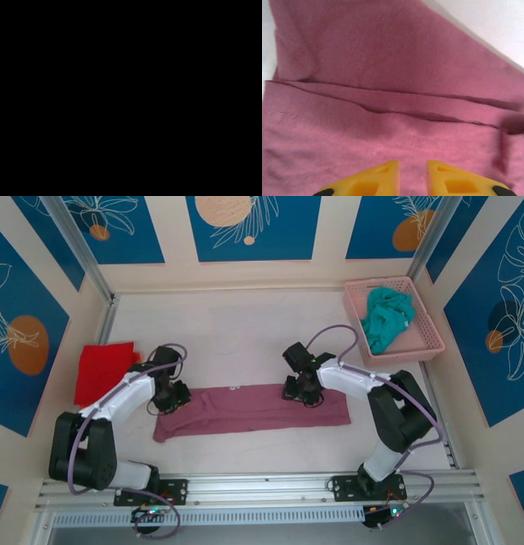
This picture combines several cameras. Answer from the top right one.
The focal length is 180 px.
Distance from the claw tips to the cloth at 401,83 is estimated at 5.2 cm.
